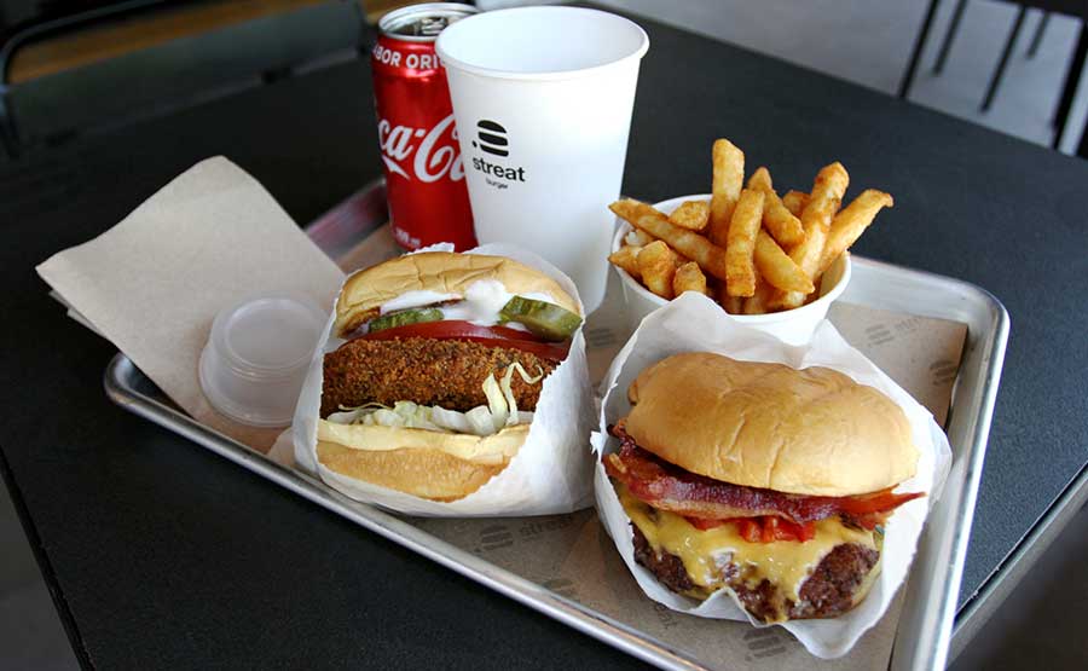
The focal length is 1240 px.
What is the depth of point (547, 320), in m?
0.497
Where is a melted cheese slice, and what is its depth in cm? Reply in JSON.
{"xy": [739, 549], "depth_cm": 43.6}
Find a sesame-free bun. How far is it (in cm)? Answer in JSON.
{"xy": [771, 426], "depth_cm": 43.4}
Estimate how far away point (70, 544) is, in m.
0.467
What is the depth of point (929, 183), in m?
0.709
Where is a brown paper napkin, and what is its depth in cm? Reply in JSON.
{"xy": [190, 276], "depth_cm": 58.1}
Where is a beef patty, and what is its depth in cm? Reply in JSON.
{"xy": [767, 595], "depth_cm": 43.3}
